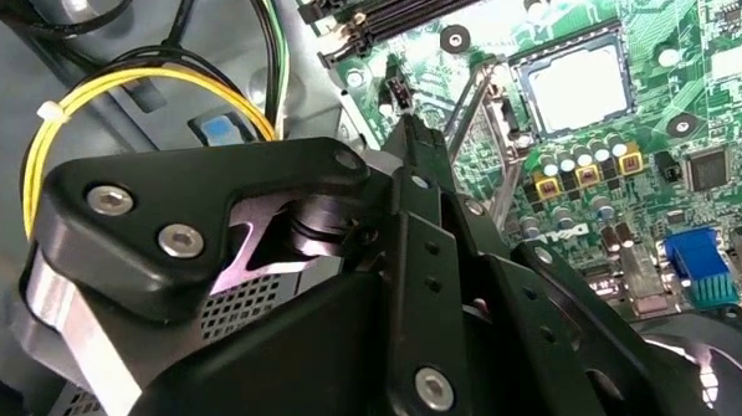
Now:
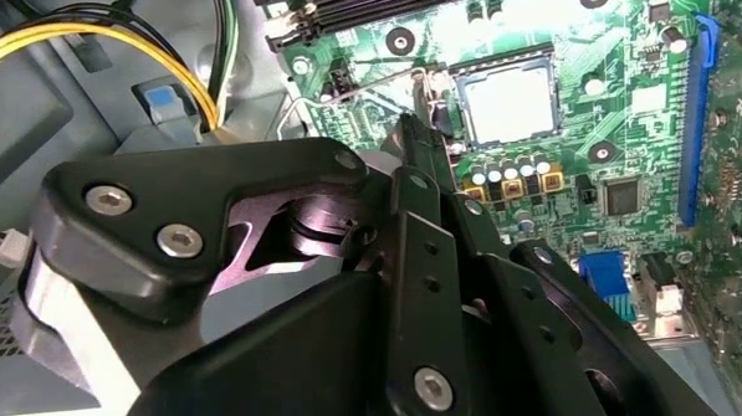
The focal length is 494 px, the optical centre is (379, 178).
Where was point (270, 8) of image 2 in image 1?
[318, 24]
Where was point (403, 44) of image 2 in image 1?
[458, 41]
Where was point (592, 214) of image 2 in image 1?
[676, 191]
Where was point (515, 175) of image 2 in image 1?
[589, 161]
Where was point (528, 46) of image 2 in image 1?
[592, 24]
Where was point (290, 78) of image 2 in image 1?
[344, 92]
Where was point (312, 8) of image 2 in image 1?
[362, 17]
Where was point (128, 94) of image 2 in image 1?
[185, 130]
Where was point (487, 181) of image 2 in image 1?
[560, 171]
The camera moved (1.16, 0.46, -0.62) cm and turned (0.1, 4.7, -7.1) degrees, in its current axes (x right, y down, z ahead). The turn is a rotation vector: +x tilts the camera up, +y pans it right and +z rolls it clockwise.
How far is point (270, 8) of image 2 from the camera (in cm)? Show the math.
Match in image 1: (318, 24)
Lens distortion: small
With the camera's turn undone = (318, 24) rotated by (-0.1, -4.7, 7.1) degrees = (296, 14)
Shift in x = 296 − 270 = 26 px
Pixels from centre = 296 − 379 = -83 px
Depth = (focal length × move right − pixels from centre × move ahead) ÷ shift = (494 × 1.16 − (-83) × (-0.62)) ÷ 26 = (573.04 − 51.46) ÷ 26 = 521.58 ÷ 26 = 20.1 cm
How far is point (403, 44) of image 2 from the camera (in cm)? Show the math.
Match in image 1: (458, 41)
Lens distortion: small
With the camera's turn undone = (458, 41) rotated by (-0.1, -4.7, 7.1) degrees = (433, 52)
Shift in x = 433 − 403 = 30 px
Pixels from centre = 433 − 379 = 54 px
Depth = (focal length × move right − pixels from centre × move ahead) ÷ shift = (494 × 1.16 − 54 × (-0.62)) ÷ 30 = (573.04 − (-33.48)) ÷ 30 = 606.52 ÷ 30 = 20.2 cm
